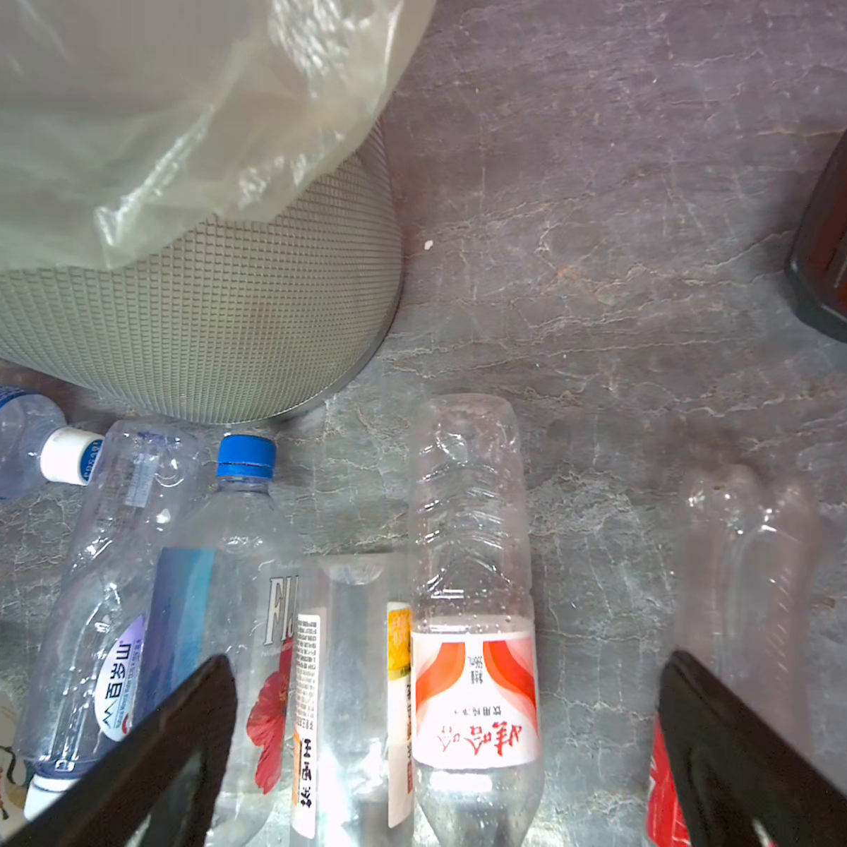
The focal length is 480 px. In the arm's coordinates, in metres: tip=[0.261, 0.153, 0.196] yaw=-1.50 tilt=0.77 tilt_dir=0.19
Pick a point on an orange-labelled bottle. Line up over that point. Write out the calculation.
Orange-labelled bottle: at (353, 696)
Spot straight below the gripper: (474, 624)
Gap right in the image: about -0.057 m
Gap up in the image: about -0.031 m
Image right, in the arm's axes = (cos(yaw), sin(yaw)) = (cos(-1.50), sin(-1.50)) = (0.071, -0.997)
Image up, in the arm's axes = (-sin(yaw), cos(yaw)) = (0.997, 0.071)
Move = gap right * image right + gap up * image up = -0.057 * (0.071, -0.997) + (-0.031) * (0.997, 0.071) = (-0.035, 0.055) m
New position = tip + move = (0.261, 0.153) + (-0.035, 0.055) = (0.226, 0.208) m
Distance to move = sqrt((-0.035)^2 + 0.055^2) = 0.065 m
Already lined up (within 0.02 m)? 0.065 >= 0.02, so no
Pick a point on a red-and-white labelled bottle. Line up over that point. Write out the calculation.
Red-and-white labelled bottle: at (471, 682)
Spot straight below the gripper: (474, 624)
Gap right in the image: about -0.002 m
Gap up in the image: about -0.022 m
Image right, in the arm's axes = (cos(yaw), sin(yaw)) = (cos(-1.50), sin(-1.50)) = (0.071, -0.997)
Image up, in the arm's axes = (-sin(yaw), cos(yaw)) = (0.997, 0.071)
Move = gap right * image right + gap up * image up = -0.002 * (0.071, -0.997) + (-0.022) * (0.997, 0.071) = (-0.022, 0.000) m
New position = tip + move = (0.261, 0.153) + (-0.022, 0.000) = (0.239, 0.153) m
Distance to move = sqrt((-0.022)^2 + 0.000^2) = 0.022 m
Already lined up (within 0.02 m)? 0.022 >= 0.02, so no
